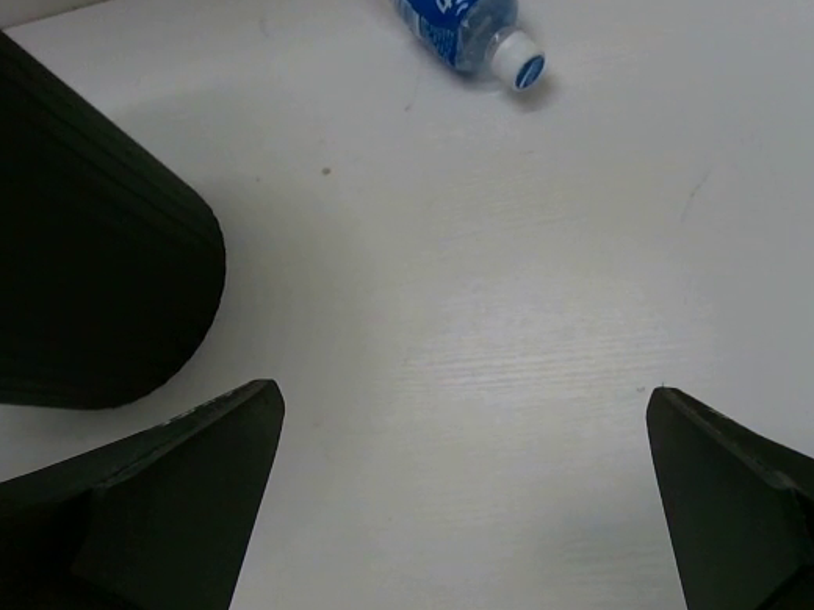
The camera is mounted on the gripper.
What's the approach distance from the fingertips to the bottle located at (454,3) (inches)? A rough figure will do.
About 13in.
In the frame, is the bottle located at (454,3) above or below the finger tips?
Above.
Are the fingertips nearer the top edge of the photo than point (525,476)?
Yes.
